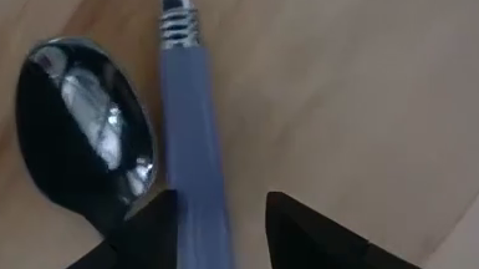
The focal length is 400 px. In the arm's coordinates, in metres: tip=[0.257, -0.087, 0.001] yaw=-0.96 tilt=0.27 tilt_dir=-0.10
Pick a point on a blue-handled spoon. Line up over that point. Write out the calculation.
Blue-handled spoon: pixel (190, 201)
Going straight down, the gripper lands at: (225, 209)
Gap right in the picture ≈ -0.009 m
Gap up in the picture ≈ 0.003 m
Picture right, in the arm's axes = (cos(yaw), sin(yaw)) = (cos(-0.96), sin(-0.96)) = (0.574, -0.819)
Picture up, in the arm's axes = (-sin(yaw), cos(yaw)) = (0.819, 0.574)
Move = gap right × picture right + gap up × picture up = -0.009 × (0.574, -0.819) + 0.003 × (0.819, 0.574) = (-0.003, 0.009) m
Goal = tip + move = (0.257, -0.087) + (-0.003, 0.009) = (0.254, -0.078) m
Length of the move = √((-0.003)² + 0.009²) = 0.009 m
Lined up to begin with (within 0.02 m)? 0.009 < 0.02, so yes
